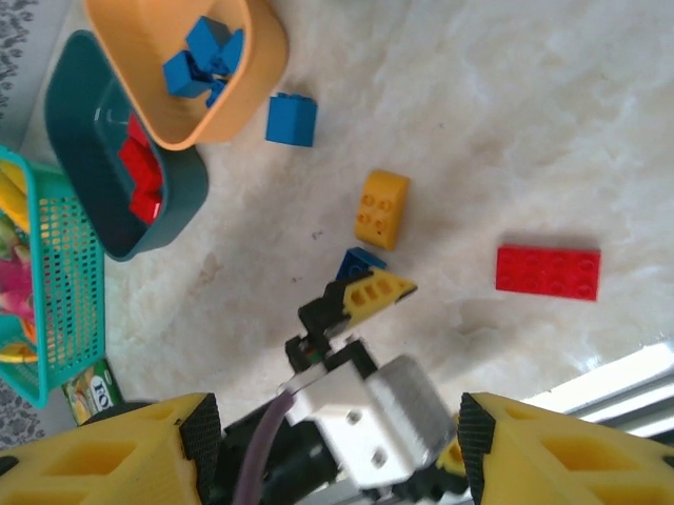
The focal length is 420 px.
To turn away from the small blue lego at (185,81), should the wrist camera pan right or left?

right

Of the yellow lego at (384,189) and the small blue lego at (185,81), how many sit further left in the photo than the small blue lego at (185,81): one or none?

none

